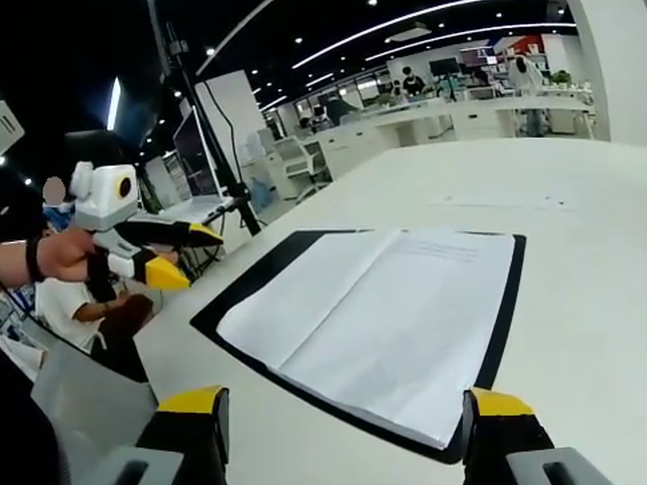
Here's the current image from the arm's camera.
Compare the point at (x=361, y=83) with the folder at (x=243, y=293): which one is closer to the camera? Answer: The nearer one is the folder at (x=243, y=293).
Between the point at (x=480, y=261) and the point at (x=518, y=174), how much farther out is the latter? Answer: The point at (x=518, y=174) is 20.6 centimeters farther back.
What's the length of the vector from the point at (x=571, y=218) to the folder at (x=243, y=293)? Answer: Straight line: 57.4 centimeters.
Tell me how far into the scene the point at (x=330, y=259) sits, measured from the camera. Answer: Its depth is about 46.9 centimeters.
